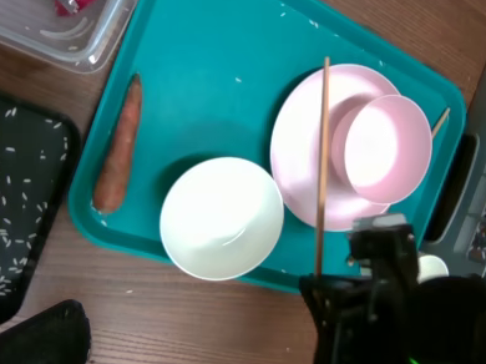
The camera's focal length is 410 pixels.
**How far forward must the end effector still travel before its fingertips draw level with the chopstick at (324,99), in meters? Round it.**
Looks like 0.36 meters.

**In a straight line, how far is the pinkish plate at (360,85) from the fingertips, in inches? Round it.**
Estimated at 16 inches.

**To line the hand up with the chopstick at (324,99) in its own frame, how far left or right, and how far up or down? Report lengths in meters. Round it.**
The sideways and vertical offset from the gripper's axis to the chopstick at (324,99) is 0.04 meters to the right and 0.04 meters down.

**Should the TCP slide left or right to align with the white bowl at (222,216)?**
That's left.

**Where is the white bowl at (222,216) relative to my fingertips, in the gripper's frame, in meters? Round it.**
You'd move 0.06 meters to the left, 0.14 meters down and 0.28 meters forward.

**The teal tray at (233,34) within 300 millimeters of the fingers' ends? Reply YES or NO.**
NO

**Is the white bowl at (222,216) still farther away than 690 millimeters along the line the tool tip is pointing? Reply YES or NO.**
NO

